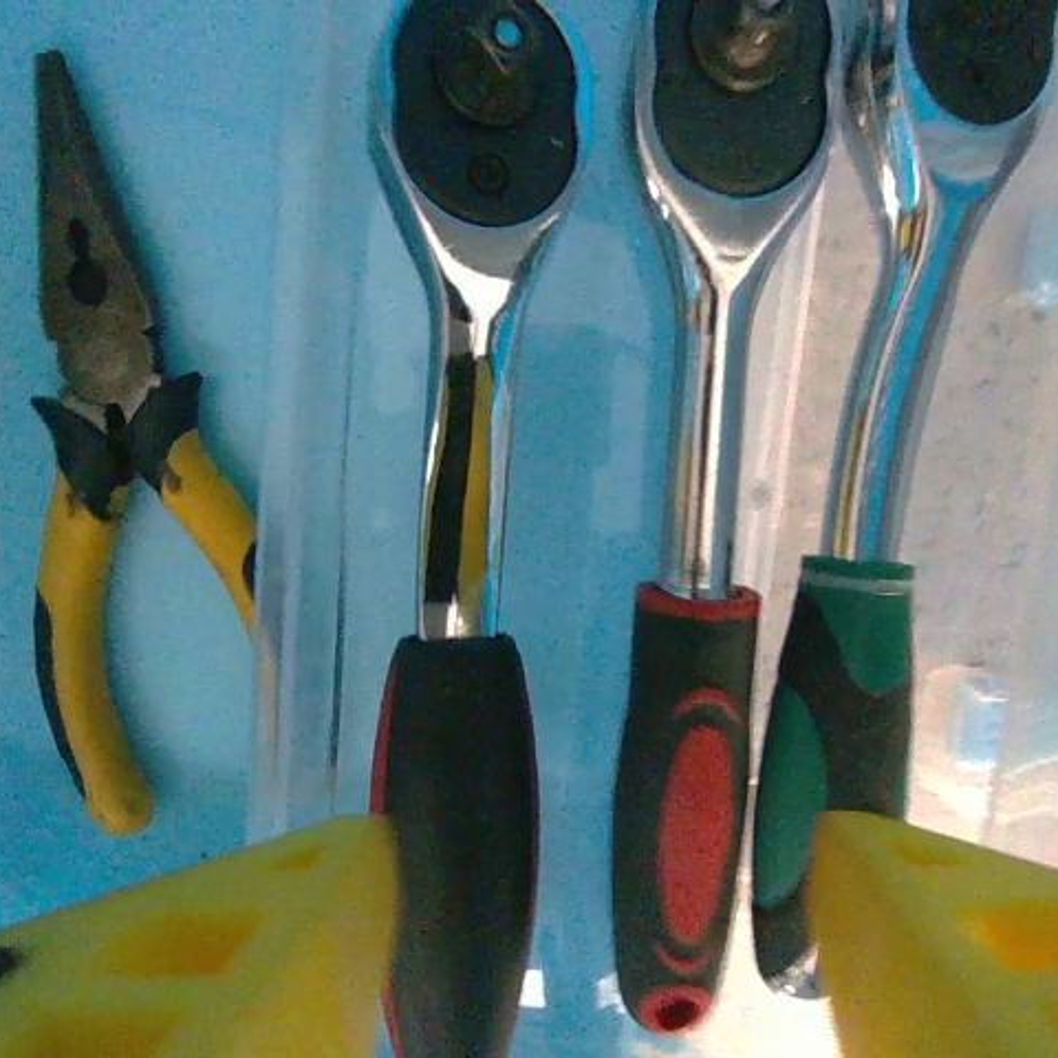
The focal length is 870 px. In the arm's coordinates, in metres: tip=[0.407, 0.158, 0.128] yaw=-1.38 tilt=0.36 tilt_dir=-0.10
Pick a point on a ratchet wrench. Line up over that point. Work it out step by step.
Ratchet wrench: at (481, 98)
Where the gripper would land: (550, 630)
Offset right in the image ≈ -0.010 m
Offset up in the image ≈ 0.085 m
Image right, in the arm's axes = (cos(yaw), sin(yaw)) = (cos(-1.38), sin(-1.38)) = (0.190, -0.982)
Image up, in the arm's axes = (-sin(yaw), cos(yaw)) = (0.982, 0.190)
Move = offset right × image right + offset up × image up = -0.010 × (0.190, -0.982) + 0.085 × (0.982, 0.190) = (0.082, 0.026) m
Goal = tip + move = (0.407, 0.158) + (0.082, 0.026) = (0.489, 0.184) m
Length of the move = √(0.082² + 0.026²) = 0.086 m
Already lined up (within 0.02 m)? 0.086 ≥ 0.02, so no
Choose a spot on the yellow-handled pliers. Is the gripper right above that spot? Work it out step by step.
Yellow-handled pliers: at (124, 419)
Where the gripper would land: (550, 630)
Offset right in the image ≈ -0.089 m
Offset up in the image ≈ 0.051 m
Image right, in the arm's axes = (cos(yaw), sin(yaw)) = (cos(-1.38), sin(-1.38)) = (0.190, -0.982)
Image up, in the arm's axes = (-sin(yaw), cos(yaw)) = (0.982, 0.190)
Move = offset right × image right + offset up × image up = -0.089 × (0.190, -0.982) + 0.051 × (0.982, 0.190) = (0.033, 0.097) m
Goal = tip + move = (0.407, 0.158) + (0.033, 0.097) = (0.440, 0.255) m
Length of the move = √(0.033² + 0.097²) = 0.102 m
Lined up (within 0.02 m)? 0.102 ≥ 0.02, so no
